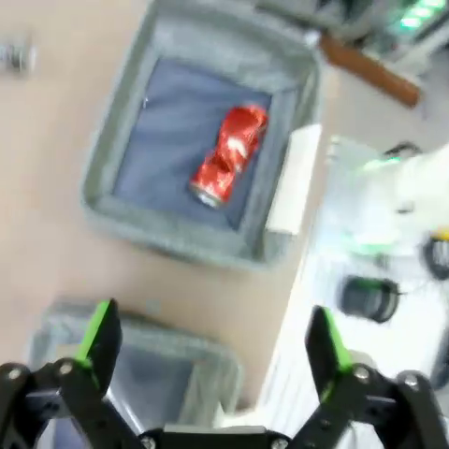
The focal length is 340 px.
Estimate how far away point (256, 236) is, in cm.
42.0
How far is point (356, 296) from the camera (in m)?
0.539
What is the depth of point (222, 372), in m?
0.375
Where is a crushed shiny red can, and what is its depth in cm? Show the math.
Pixel: (245, 122)
Opposite edges: (216, 146), (247, 163)
Size in the image = sqrt((247 - 216)^2 + (163 - 146)^2) = 35 px
True size: about 4.2 cm
Depth = focal length * true size / size in the image = 340 * 4.2 / 35 = 40.8 cm
